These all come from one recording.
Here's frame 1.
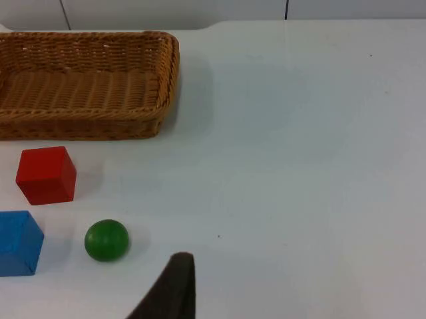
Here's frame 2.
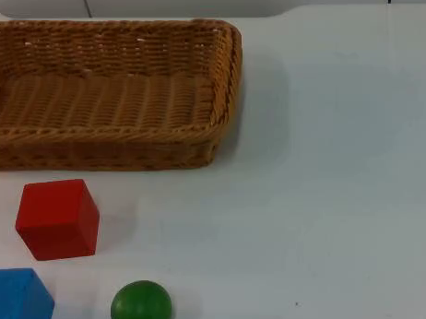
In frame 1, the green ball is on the left.
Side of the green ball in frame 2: left.
